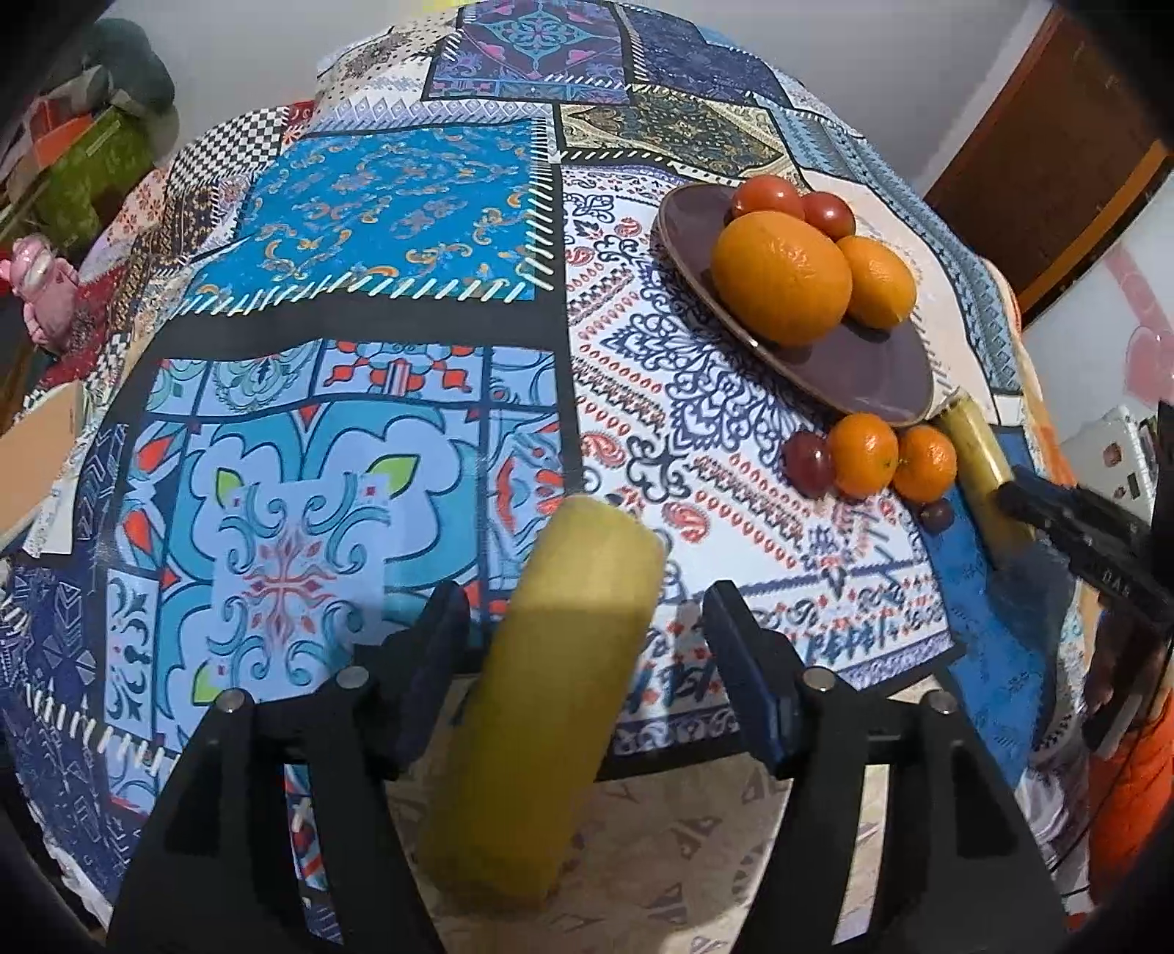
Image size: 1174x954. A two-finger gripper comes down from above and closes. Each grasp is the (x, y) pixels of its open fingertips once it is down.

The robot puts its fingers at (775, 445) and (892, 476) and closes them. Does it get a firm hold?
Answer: Yes

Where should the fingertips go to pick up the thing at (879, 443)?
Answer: [[763, 446], [899, 473]]

